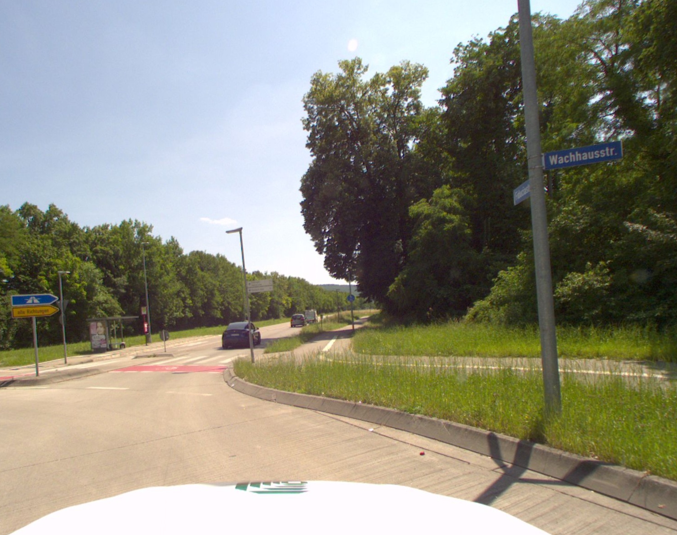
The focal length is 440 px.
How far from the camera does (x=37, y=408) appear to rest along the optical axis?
7890 mm

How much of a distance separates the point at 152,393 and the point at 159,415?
2.88 metres

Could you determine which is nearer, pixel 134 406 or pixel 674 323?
pixel 134 406

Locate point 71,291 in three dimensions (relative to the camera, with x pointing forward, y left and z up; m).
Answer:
(38.85, 25.54, -2.11)

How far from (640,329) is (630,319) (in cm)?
142

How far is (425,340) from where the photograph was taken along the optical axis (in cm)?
1629

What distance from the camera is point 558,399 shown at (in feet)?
19.6

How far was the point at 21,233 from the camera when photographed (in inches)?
1587

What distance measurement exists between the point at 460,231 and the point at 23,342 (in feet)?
122

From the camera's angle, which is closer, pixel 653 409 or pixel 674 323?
pixel 653 409

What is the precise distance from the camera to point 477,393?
6176 mm

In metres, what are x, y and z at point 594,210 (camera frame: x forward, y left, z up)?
(16.54, -8.21, 1.74)

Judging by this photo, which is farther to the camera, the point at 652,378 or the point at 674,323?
the point at 674,323

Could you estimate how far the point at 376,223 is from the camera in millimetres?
41922

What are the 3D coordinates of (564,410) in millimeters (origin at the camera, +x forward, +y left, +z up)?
(5333, -2473, -1609)

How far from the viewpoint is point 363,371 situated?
8775 millimetres

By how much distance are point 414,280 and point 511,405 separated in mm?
22949

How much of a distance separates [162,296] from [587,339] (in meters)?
54.5

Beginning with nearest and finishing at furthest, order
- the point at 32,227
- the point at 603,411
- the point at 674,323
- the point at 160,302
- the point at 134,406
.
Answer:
1. the point at 603,411
2. the point at 134,406
3. the point at 674,323
4. the point at 32,227
5. the point at 160,302

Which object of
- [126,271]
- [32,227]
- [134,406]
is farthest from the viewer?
[126,271]

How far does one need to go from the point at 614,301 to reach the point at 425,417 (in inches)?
431

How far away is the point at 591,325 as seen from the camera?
15216mm

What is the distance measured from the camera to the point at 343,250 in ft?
119
